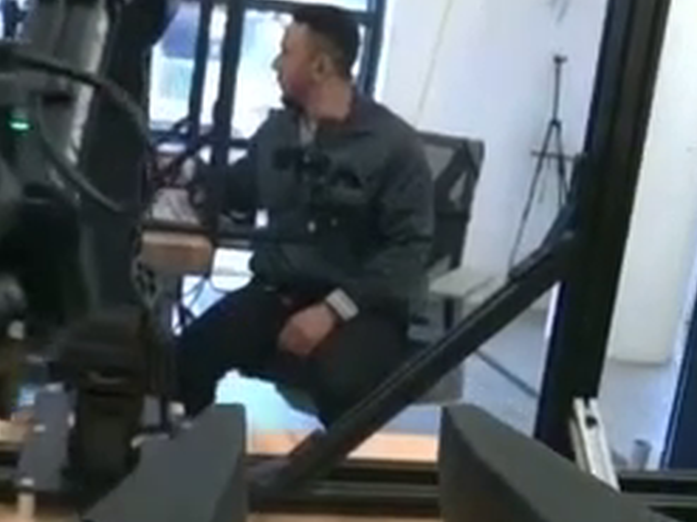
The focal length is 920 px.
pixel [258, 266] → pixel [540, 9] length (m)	2.49
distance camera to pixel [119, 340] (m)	0.64
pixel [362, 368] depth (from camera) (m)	2.29
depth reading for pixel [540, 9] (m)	4.30
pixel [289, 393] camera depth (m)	2.35
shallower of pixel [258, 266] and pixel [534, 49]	pixel [258, 266]
